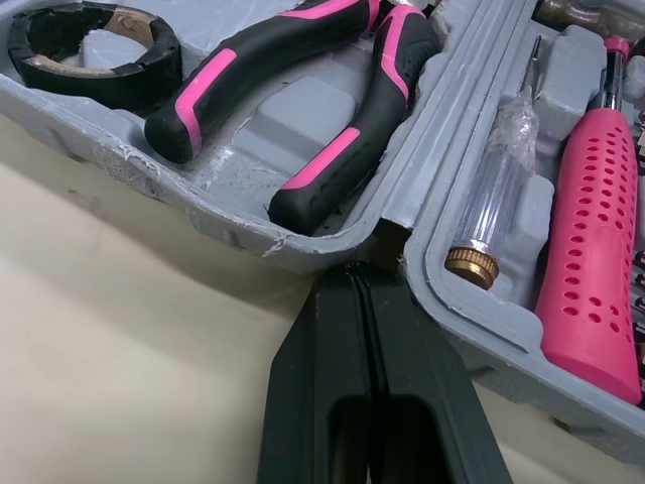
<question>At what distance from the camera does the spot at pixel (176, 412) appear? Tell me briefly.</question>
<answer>Approximately 0.085 meters.</answer>
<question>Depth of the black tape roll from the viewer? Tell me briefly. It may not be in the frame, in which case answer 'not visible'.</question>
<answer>About 0.109 meters from the camera.</answer>
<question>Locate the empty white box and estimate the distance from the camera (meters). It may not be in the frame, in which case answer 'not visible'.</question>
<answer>not visible</answer>
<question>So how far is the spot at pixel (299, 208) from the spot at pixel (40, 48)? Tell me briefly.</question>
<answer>roughly 0.084 meters</answer>
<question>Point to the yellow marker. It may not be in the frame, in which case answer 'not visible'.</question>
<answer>not visible</answer>
